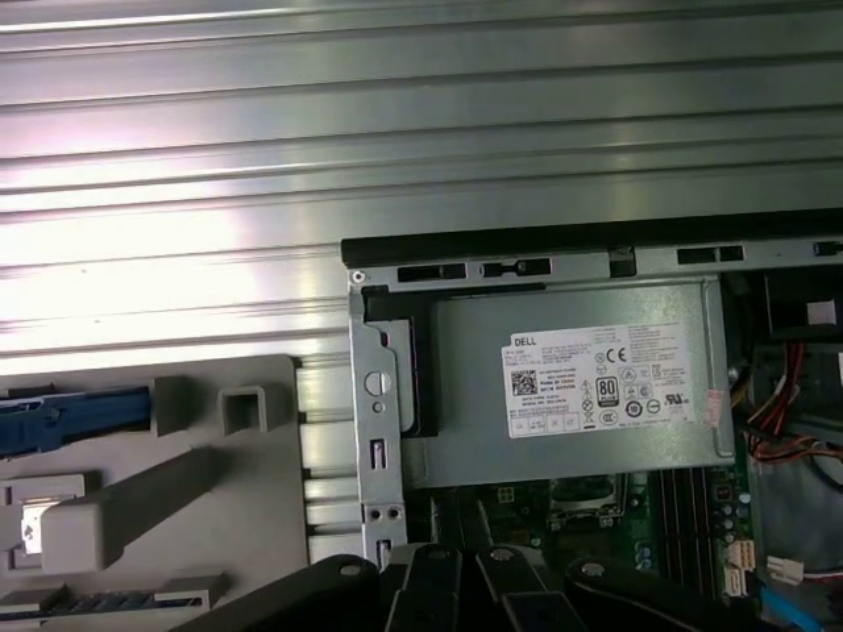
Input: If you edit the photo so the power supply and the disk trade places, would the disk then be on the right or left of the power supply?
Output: right
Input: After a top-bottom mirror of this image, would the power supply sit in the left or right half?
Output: right
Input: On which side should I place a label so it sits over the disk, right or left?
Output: left
